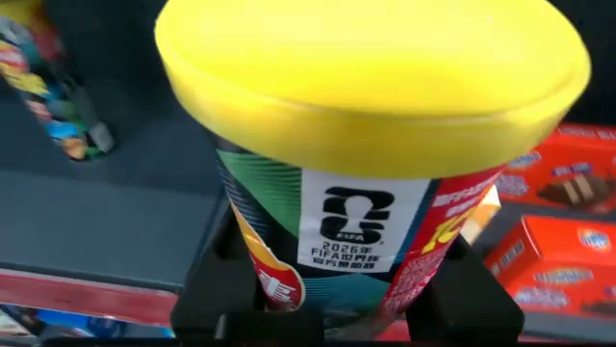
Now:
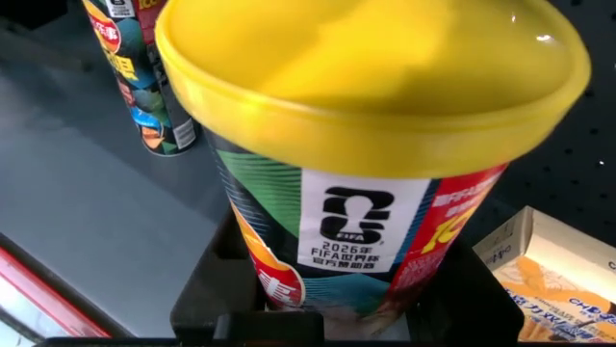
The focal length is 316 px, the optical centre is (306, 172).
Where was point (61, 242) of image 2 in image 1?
[20, 239]
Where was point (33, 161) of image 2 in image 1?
out of view
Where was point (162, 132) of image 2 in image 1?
[83, 138]
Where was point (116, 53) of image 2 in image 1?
[20, 72]
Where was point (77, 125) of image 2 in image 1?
out of view
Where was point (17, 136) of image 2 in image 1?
out of view
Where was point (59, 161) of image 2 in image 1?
out of view
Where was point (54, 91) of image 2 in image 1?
out of view
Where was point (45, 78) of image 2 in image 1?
out of view
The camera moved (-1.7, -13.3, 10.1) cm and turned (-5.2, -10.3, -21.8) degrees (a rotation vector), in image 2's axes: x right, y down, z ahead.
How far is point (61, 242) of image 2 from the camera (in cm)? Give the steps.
In image 1: (20, 239)
Lens distortion: small
With the camera's turn undone = (20, 239) rotated by (5.2, 10.3, 21.8) degrees = (110, 117)
Disparity in y = 117 - 242 = -125 px
Pixels from centre = 117 - 172 = -55 px
Depth = (focal length * move down - pixels from centre * move ahead) / disparity = (316 * (-13.3) - (-55) * 10.1) / (-125) = (-4202.8 - (-555.5)) / (-125) = -3647.3 / (-125) = 29.2 cm
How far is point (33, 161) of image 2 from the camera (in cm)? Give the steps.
In image 1: out of view, so can't triangulate
Estimated depth ~ 34.2 cm
